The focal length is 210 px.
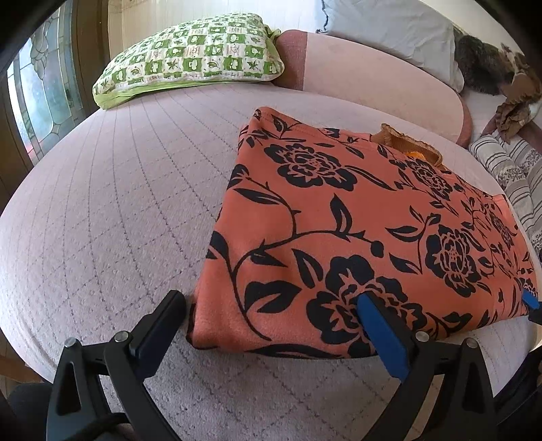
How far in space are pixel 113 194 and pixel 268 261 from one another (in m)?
0.166

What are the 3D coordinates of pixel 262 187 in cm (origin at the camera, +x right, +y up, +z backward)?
(-0.5, 3.0, -13.4)

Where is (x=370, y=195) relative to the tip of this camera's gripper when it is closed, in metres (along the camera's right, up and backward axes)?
(0.079, 0.064, -0.017)

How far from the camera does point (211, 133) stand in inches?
9.24

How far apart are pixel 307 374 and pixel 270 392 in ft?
0.071

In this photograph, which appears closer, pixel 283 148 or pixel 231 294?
pixel 231 294

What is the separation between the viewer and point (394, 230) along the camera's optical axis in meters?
0.128

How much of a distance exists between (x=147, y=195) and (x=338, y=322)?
173mm

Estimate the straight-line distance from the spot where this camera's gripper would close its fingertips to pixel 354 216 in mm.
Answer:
73

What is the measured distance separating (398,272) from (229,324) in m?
0.102

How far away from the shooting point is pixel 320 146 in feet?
0.628

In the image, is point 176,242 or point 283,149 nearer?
point 176,242

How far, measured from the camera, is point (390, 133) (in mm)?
232

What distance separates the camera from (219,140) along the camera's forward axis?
223 mm

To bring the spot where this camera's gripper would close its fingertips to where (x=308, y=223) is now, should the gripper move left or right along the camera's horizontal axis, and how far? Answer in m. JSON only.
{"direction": "right", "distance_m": 0.023}

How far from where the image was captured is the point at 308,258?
4.28 inches

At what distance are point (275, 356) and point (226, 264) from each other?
2.00 inches

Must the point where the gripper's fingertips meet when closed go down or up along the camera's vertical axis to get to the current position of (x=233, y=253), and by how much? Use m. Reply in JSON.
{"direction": "up", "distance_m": 0.025}

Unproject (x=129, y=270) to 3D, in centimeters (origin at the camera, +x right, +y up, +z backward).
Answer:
(-9.3, -2.5, -11.2)

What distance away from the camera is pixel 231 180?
0.136 m

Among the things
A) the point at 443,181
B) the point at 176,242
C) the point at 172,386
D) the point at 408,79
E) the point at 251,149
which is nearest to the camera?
the point at 172,386

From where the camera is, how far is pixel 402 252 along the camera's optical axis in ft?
0.387

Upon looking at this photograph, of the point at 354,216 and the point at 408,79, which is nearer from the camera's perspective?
the point at 354,216

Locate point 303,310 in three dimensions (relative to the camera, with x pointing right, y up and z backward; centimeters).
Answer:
(1.5, -3.5, -9.0)

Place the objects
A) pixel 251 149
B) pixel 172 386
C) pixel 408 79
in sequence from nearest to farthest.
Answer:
pixel 172 386 < pixel 251 149 < pixel 408 79

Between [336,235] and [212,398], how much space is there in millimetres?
115

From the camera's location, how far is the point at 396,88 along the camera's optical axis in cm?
42.5
